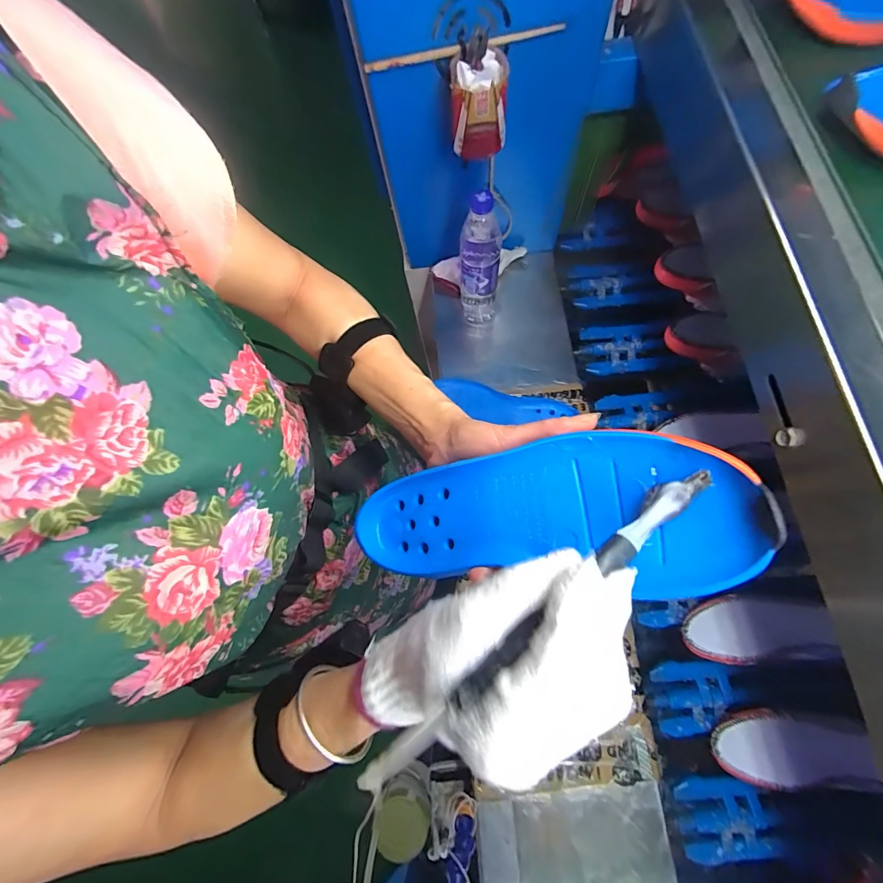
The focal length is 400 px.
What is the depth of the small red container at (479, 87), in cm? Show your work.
Endpoints: (479, 28), (479, 160)
Real size ≈ 15.7 cm
Size in pixels = 160 − 28 = 132 px
Depth = focal length × real size ÷ size in pixels = 400 × 15.7 ÷ 132 = 47.6 cm
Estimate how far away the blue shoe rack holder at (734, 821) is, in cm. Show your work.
Endpoints: (669, 820), (782, 820)
Real size ≈ 15.0 cm
Size in pixels = 782 − 669 = 113 px
Depth = focal length × real size ÷ size in pixels = 400 × 15.0 ÷ 113 = 53.1 cm
